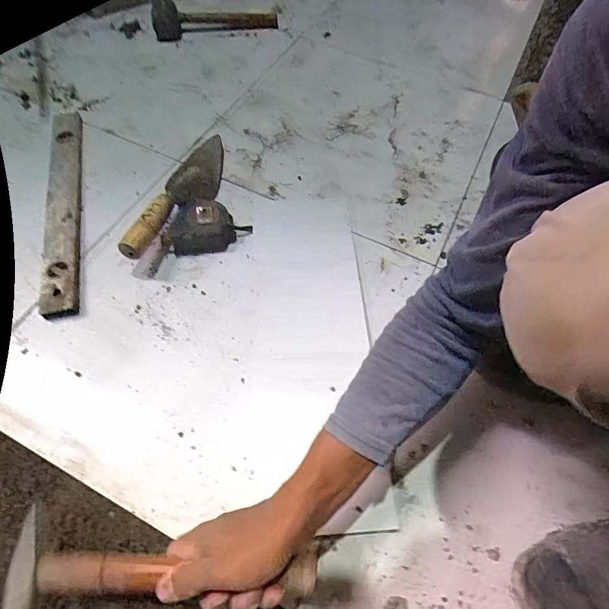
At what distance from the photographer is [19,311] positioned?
1.913 feet

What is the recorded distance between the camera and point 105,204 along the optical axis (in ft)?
2.42

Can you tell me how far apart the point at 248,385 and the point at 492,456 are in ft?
1.07

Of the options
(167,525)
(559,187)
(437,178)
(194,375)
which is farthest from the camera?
(437,178)

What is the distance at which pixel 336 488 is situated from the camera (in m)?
0.35

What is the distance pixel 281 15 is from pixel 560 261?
1.15 meters

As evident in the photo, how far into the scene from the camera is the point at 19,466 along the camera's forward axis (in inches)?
18.75

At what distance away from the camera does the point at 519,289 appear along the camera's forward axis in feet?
0.69

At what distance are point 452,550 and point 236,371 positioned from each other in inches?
13.10

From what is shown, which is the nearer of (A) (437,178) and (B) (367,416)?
(B) (367,416)

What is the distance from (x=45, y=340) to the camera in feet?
1.80

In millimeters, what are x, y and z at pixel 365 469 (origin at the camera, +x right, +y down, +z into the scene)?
(56, 151, 362)

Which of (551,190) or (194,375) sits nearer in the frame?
(551,190)

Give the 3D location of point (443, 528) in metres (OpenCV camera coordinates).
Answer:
(0.160, 0.258, 0.456)

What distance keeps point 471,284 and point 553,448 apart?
328 millimetres

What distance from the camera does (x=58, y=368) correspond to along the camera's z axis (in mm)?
533

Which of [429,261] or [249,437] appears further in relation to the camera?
[429,261]

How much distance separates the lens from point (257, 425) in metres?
0.51

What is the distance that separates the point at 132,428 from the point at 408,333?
1.190 feet

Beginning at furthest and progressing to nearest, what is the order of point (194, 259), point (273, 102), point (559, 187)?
point (273, 102) → point (194, 259) → point (559, 187)

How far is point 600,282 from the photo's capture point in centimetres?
17.3

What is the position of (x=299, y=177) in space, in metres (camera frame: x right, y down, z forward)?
(-0.009, -0.233, 0.727)

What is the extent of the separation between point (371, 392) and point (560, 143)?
238 millimetres
